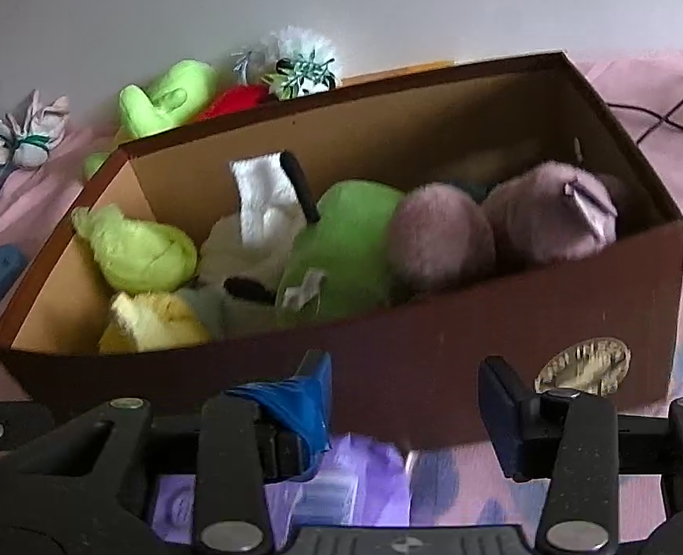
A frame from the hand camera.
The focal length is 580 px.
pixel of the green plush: (347, 251)
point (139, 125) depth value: 22.2 inches.
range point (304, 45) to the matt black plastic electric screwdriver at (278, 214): No matt black plastic electric screwdriver in view.
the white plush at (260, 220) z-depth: 12.7 inches.
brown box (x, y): (436, 348)
